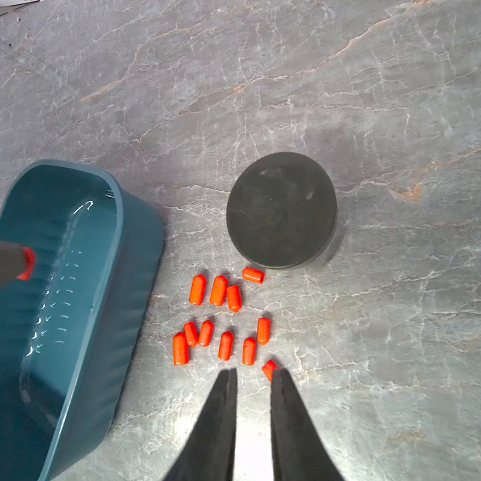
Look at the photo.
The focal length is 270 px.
- Does reaching the held sleeve seen at (27, 263) mean moving the hand left or right?
(A) right (B) left
- (B)
- Compute the distance along the gripper's forward axis from the finger tips to the held sleeve seen at (27, 263).
(A) 11.7 centimeters (B) 7.0 centimeters
- (B)
- Vertically, in the tool's frame, how far is it from the tool tip's line to the held sleeve seen at (27, 263) in centimetres?
- Up: 0.3 centimeters
